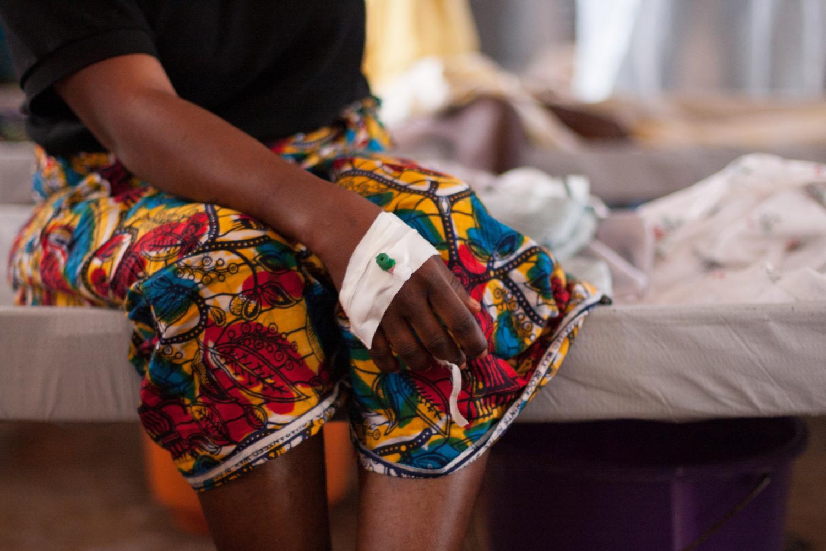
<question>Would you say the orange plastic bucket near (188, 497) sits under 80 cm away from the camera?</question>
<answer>no</answer>
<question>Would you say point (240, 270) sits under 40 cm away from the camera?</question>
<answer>no</answer>
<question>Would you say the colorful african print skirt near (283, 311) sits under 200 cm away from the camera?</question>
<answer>yes</answer>
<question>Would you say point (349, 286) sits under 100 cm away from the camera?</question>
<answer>yes</answer>
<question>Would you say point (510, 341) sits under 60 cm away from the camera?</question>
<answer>no</answer>
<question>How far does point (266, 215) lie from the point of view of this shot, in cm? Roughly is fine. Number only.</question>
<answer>90</answer>
